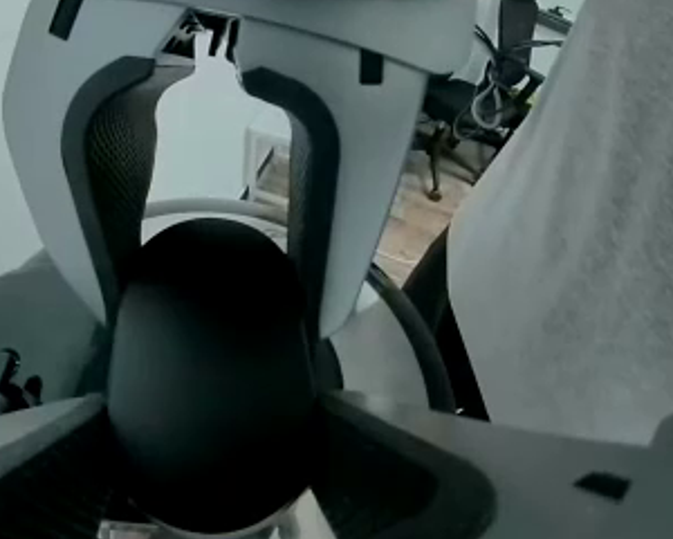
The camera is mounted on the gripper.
closest between the rounded black knob @ (203, 376) and the point at (413, 245)	the rounded black knob @ (203, 376)
closest between the point at (413, 68) and the point at (452, 194)	the point at (413, 68)
the point at (400, 50) z distance from camera	4 inches
the point at (104, 147) z distance from camera	3 inches
